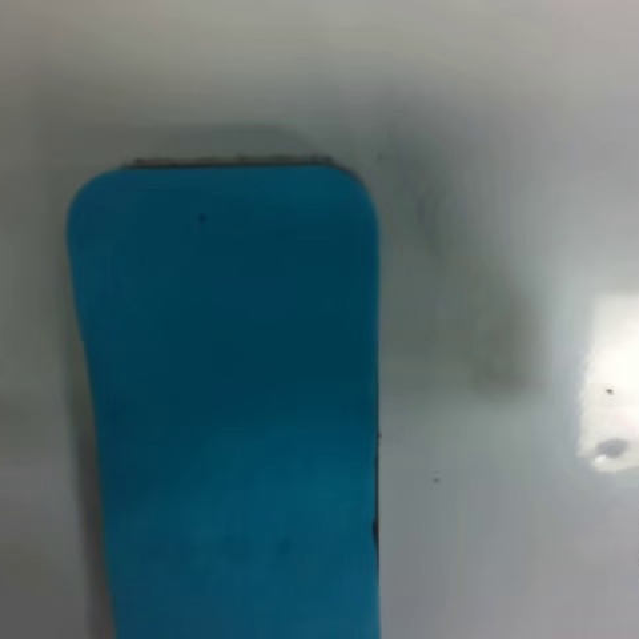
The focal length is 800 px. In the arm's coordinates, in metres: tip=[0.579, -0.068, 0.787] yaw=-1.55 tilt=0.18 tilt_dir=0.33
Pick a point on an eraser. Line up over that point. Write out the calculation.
Eraser: at (232, 401)
Spot straight below the gripper: (327, 468)
Gap right in the image ~ -0.016 m
Gap up in the image ~ 0.012 m
Image right, in the arm's axes = (cos(yaw), sin(yaw)) = (cos(-1.55), sin(-1.55)) = (0.021, -1.000)
Image up, in the arm's axes = (-sin(yaw), cos(yaw)) = (1.000, 0.021)
Move = gap right * image right + gap up * image up = -0.016 * (0.021, -1.000) + 0.012 * (1.000, 0.021) = (0.012, 0.016) m
Goal = tip + move = (0.579, -0.068) + (0.012, 0.016) = (0.591, -0.052) m
Length of the move = sqrt(0.012**2 + 0.016**2) = 0.02000 m
Lined up before moving (within 0.02 m)? 0.02000 >= 0.02, so no
